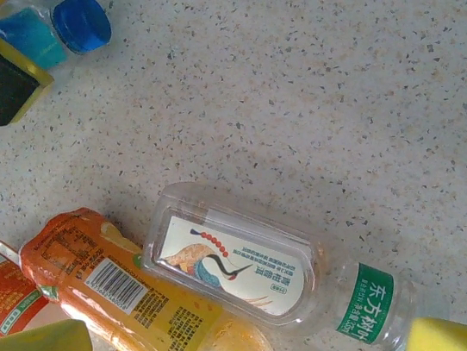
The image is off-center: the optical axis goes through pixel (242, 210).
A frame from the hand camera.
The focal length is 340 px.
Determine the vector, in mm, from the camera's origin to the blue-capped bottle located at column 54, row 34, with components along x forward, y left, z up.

219, 123, 116

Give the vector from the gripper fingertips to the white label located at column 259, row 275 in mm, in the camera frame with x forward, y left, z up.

77, -7, 2

